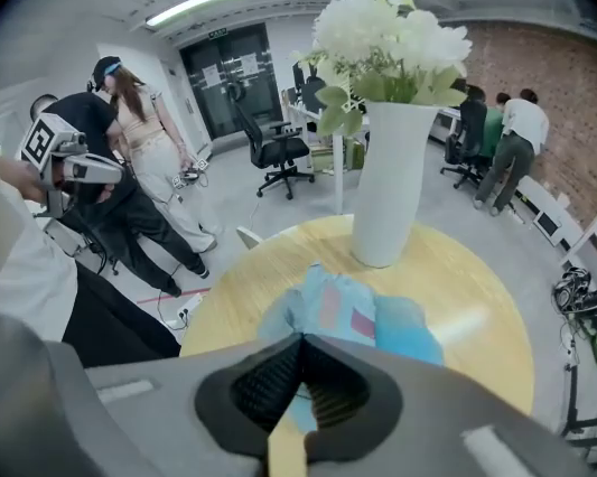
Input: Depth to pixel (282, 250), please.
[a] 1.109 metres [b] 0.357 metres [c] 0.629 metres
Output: b
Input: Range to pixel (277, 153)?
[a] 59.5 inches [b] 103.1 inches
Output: a
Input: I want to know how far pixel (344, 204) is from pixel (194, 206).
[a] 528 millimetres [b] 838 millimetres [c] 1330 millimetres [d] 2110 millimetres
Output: c
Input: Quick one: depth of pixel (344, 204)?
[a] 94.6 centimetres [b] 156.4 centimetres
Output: b
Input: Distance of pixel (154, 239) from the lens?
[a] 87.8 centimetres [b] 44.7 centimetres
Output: a
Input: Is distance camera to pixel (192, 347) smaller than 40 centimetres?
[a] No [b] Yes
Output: b
